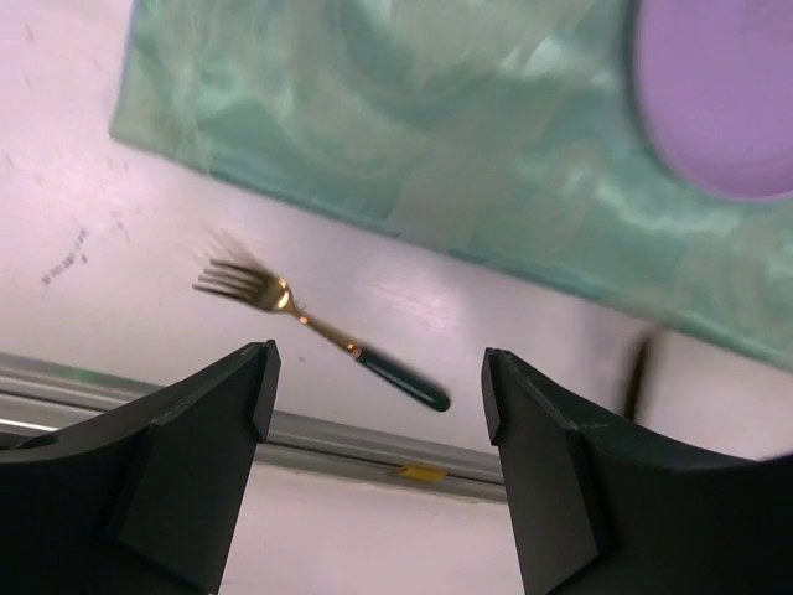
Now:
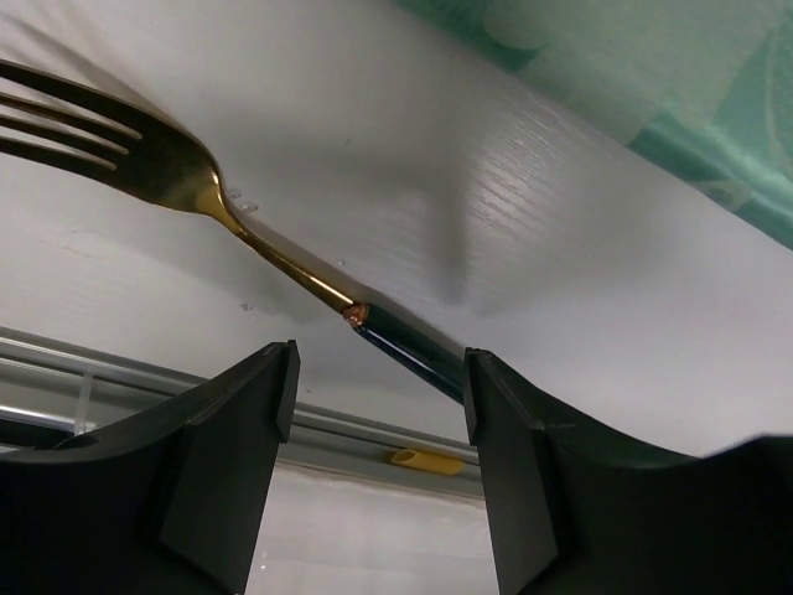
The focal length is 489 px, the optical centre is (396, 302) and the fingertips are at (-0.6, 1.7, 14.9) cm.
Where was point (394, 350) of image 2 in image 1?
[381, 373]
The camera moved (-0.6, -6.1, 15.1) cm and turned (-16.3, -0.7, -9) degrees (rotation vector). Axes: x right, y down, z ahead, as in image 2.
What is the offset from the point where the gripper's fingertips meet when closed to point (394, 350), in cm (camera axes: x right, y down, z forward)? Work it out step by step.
In image 1: (381, 373)
Lens distortion: small
Without the rotation = (381, 373) rotated by (16.3, 0.7, 9) degrees = (387, 231)
Disparity in y = 231 − 350 = -119 px
Pixels from centre = 231 − 302 = -71 px
Depth = (focal length × move down − pixels from centre × move ahead) / disparity = (489 × (-6.1) − (-71) × 15.1) / (-119) = (-2982.9 − (-1072.1)) / (-119) = -1910.8 / (-119) = 16.1 cm
Right of the camera = (x − centre x) × depth / focal length = (394 − 396) × 16.1 / 489 = -0.1 cm
Down from the camera = (y − centre y) × depth / focal length = (350 − 302) × 16.1 / 489 = 1.6 cm
Offset = (right, down, depth) − fingertips = (-0.1, 1.6, 16.1) − (-0.6, 1.7, 14.9) = (0.5, -0.1, 1.2) cm
Is that point where the fingertips would close? maybe
